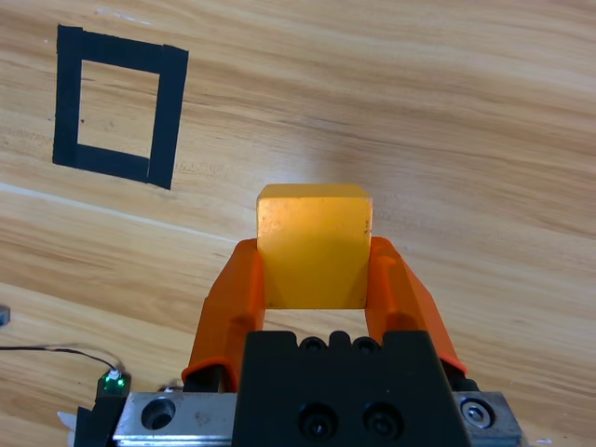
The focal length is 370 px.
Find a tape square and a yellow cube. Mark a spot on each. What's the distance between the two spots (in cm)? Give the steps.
Tape square: pixel (119, 104), depth ≈ 27.4 cm
Yellow cube: pixel (313, 244), depth ≈ 13.1 cm
Offset in the image plane ≈ 17.3 cm
Depth offset = 27.4 − 13.1 = 14.3 cm
Straight-line distance = √(offset in the image plane² + depth offset²) = √(17.3² + 14.3²) = 22.4 cm
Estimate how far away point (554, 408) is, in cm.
28.6
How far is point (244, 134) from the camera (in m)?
0.268
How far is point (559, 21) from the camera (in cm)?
22.5
